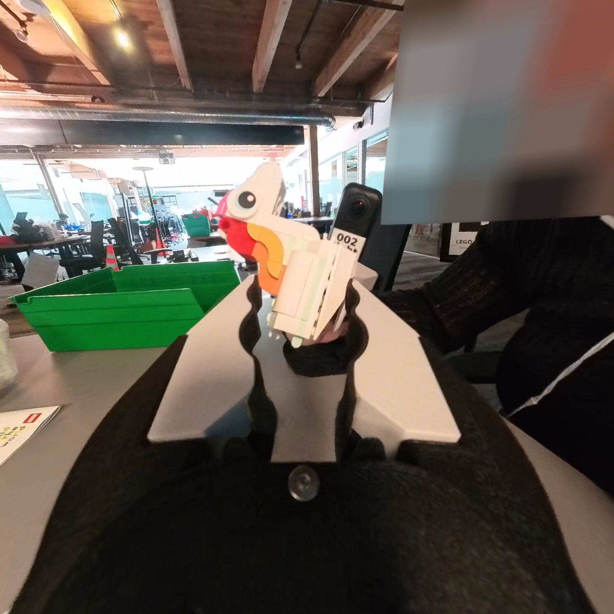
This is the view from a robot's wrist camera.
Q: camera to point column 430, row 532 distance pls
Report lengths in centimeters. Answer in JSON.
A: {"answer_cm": 4.4}
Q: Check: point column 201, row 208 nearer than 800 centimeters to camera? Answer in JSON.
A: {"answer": true}
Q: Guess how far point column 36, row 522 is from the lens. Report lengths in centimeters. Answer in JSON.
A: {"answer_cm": 18.9}
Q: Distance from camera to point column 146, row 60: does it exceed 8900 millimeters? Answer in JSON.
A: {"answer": false}
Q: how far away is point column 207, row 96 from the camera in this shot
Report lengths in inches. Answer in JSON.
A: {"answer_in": 188.0}
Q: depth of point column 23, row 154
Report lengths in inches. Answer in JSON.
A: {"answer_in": 188.7}
